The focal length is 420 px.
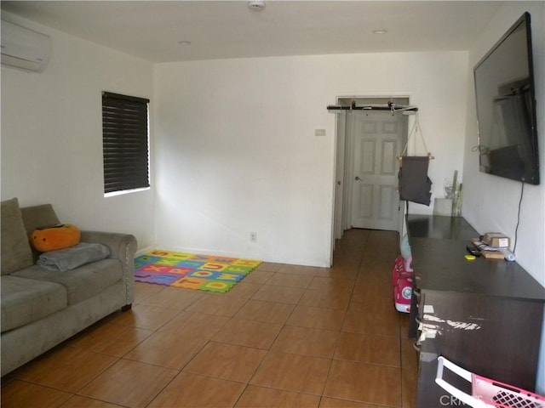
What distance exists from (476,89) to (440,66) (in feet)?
4.31

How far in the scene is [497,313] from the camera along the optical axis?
6.45 feet

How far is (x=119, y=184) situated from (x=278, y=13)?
272 cm

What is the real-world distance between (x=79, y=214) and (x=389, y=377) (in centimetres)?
324

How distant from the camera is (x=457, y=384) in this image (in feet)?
6.64

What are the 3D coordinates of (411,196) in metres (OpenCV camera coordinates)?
(1.46, -0.08, 4.36)

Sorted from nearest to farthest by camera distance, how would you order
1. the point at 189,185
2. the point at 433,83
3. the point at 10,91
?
the point at 10,91 → the point at 433,83 → the point at 189,185

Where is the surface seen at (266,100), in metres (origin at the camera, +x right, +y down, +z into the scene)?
(-0.08, -1.22, 4.89)

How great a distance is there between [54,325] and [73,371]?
34 centimetres

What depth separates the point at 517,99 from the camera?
218 cm

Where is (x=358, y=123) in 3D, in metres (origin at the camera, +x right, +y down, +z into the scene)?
(1.42, -1.34, 6.91)

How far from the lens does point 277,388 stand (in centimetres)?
247

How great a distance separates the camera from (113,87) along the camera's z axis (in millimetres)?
4543

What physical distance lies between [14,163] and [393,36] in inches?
136

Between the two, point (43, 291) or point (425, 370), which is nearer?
point (425, 370)

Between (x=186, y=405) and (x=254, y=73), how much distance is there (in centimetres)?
371

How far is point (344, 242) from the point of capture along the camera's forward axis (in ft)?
20.4

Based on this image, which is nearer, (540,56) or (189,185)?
(540,56)

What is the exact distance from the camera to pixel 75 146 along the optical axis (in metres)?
4.05

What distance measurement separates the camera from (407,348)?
297 cm

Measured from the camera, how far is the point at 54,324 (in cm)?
275

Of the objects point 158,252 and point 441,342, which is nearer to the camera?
point 441,342

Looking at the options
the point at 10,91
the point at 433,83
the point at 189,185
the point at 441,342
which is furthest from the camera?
the point at 189,185
